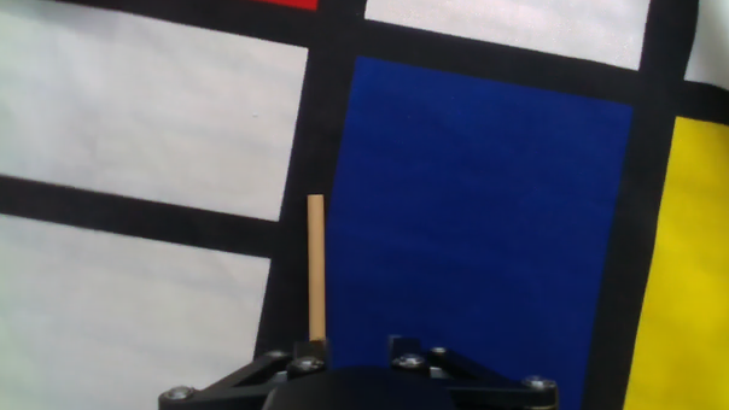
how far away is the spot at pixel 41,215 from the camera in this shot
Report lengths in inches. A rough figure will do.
12in
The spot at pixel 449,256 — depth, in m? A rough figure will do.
0.31m
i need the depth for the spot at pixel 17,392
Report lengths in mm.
299mm
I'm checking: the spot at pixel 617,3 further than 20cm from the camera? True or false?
true
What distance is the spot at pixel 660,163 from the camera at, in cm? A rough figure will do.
31cm
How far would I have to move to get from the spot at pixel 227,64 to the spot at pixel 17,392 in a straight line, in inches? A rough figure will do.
8in
